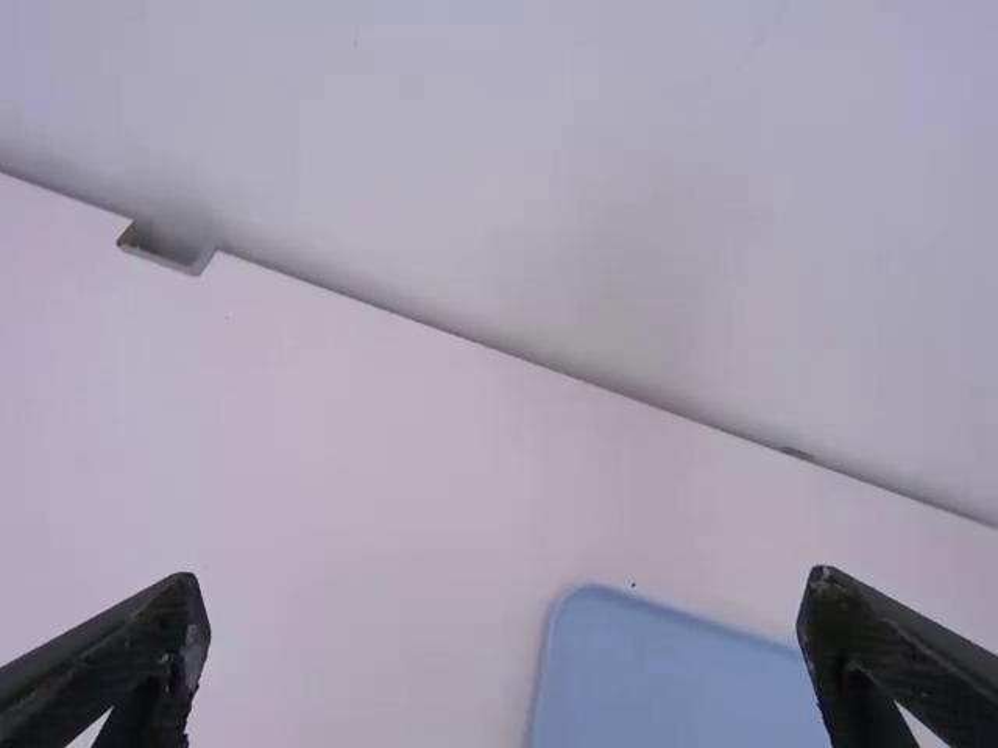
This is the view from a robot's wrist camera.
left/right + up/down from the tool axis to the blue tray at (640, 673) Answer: 9.1 cm right and 27.9 cm down should do it.
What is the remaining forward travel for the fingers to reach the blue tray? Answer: The blue tray: 20.9 cm.
